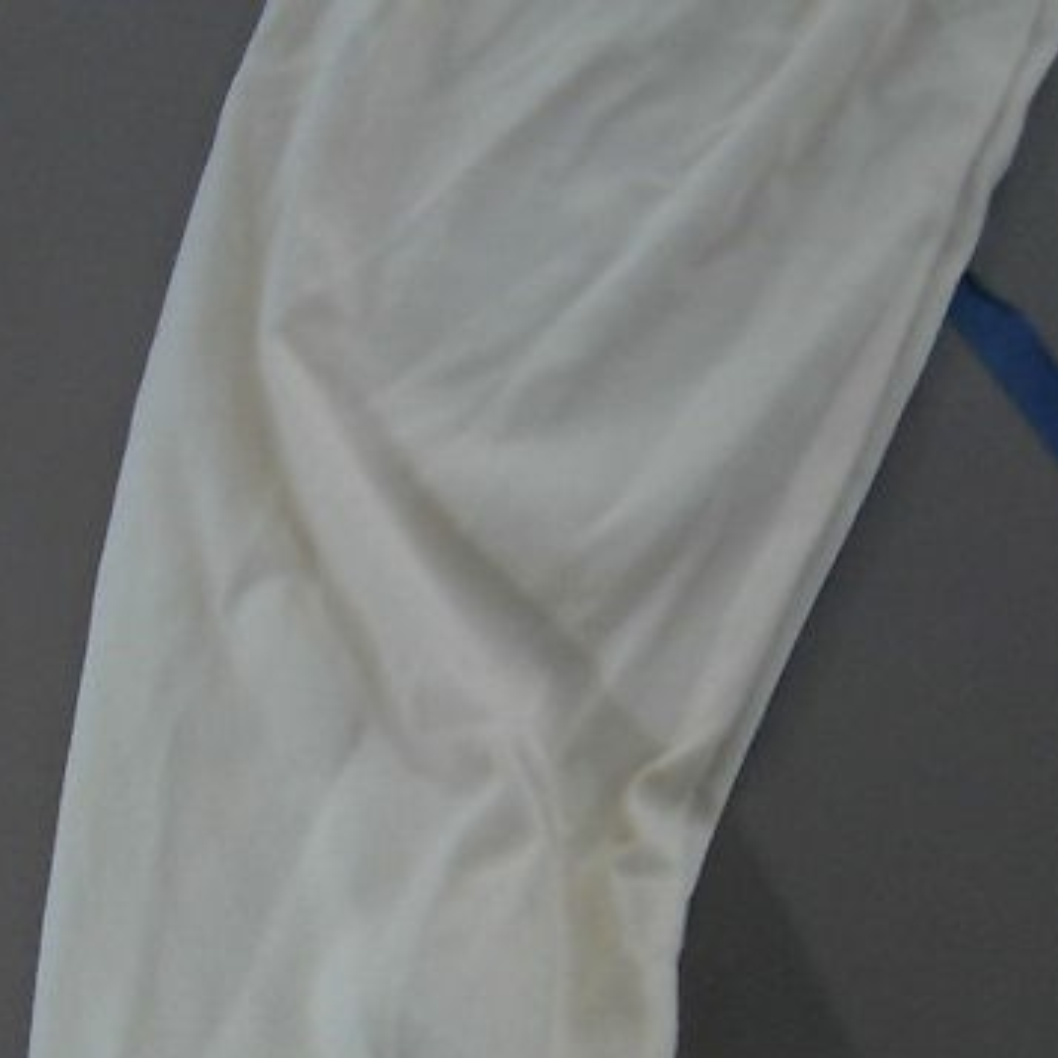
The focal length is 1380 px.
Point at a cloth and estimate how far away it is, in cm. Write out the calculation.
Location: (561, 294)
Edge pixels: (105, 558), (731, 780)
Size in pixels = √((731 − 105)² + (780 − 558)²) = 664 px
Real size ≈ 9.9 cm
Depth = focal length × real size ÷ size in pixels = 1380 × 9.9 ÷ 664 = 20.6 cm
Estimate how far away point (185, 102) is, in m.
0.224
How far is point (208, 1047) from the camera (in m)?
0.192
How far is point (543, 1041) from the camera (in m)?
0.184
